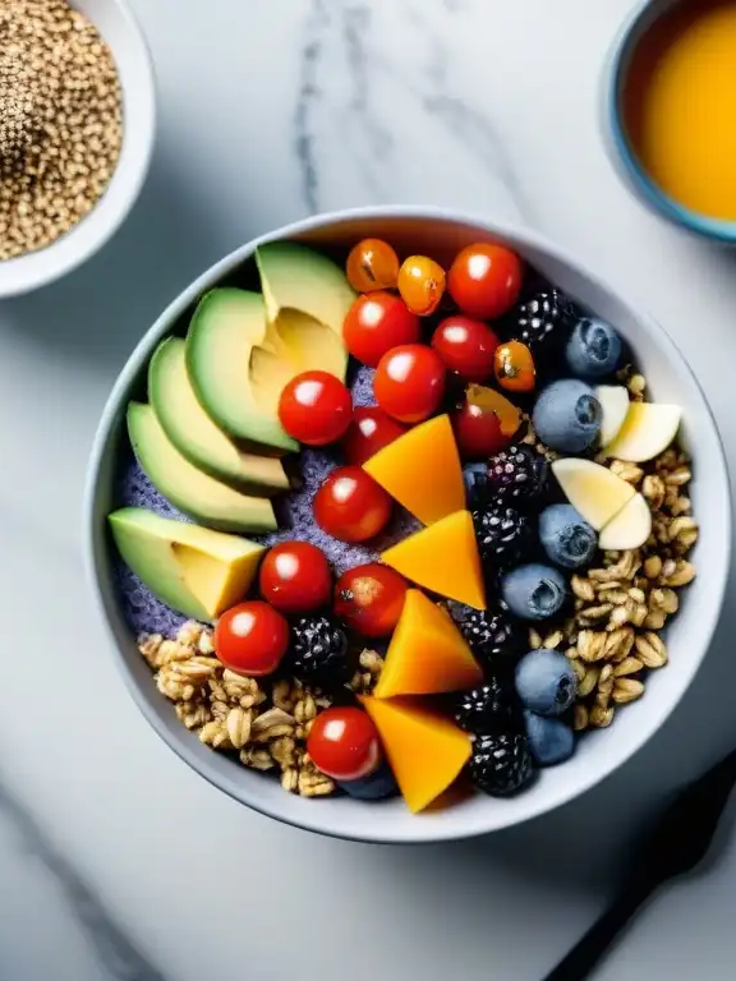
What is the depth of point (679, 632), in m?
0.52
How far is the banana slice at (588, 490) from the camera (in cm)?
51.3
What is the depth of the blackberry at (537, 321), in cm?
51.8
